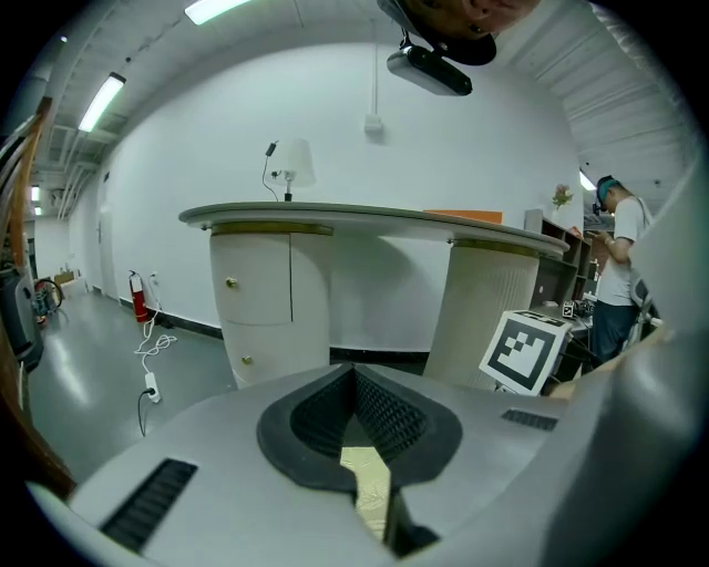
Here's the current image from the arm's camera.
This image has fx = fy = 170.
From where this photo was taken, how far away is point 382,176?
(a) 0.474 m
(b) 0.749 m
(b)

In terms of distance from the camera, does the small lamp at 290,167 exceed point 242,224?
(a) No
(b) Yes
(b)

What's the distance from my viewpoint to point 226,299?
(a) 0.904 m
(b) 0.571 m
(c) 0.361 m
(c)

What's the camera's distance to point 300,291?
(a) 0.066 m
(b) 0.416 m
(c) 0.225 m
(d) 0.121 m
(b)

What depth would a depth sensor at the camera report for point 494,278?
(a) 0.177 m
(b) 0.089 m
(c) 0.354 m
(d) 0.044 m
(c)

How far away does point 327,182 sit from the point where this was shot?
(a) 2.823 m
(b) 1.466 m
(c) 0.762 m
(c)

